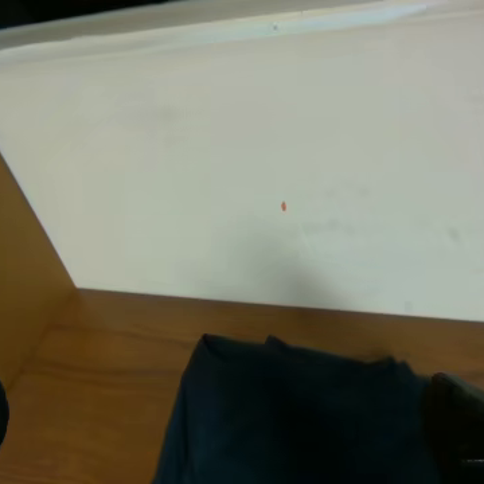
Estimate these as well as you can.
* **left or right from the gripper to the cloth at (293, 414):** right
* **fingers to the cloth at (293, 414) forward along the tool axis:** 24cm
* **gripper-frame vertical shift to the cloth at (293, 414):** 27cm down
